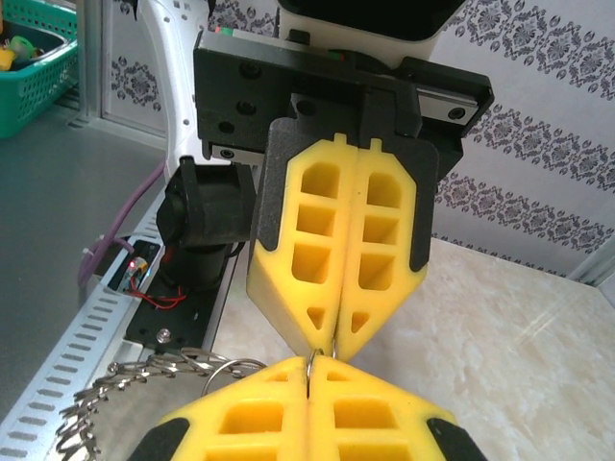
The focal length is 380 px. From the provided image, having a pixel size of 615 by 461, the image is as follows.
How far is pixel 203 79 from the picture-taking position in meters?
0.118

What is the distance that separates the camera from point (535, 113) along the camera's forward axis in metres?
0.616

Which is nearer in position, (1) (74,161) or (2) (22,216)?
(2) (22,216)

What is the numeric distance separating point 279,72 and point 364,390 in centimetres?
9.1

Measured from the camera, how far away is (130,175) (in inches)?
21.04

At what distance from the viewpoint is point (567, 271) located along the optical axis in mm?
817

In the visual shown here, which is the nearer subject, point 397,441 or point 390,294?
point 397,441

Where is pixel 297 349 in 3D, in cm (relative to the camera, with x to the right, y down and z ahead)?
(-0.3, 3.4, 11.1)

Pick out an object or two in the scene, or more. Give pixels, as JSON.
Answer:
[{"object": "green basket", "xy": [39, 48]}]

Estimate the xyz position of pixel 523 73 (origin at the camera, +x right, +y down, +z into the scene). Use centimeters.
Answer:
(33.4, -25.0, 58.0)

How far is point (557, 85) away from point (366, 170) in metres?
0.645

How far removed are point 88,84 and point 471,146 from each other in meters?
0.641

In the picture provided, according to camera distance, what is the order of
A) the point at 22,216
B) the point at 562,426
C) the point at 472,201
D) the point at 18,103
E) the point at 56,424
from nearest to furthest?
1. the point at 56,424
2. the point at 22,216
3. the point at 562,426
4. the point at 18,103
5. the point at 472,201

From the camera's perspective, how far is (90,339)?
0.338 meters

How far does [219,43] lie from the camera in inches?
4.38

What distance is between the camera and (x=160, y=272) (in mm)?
404

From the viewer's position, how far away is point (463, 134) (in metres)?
0.148

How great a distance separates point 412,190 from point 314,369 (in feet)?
0.198
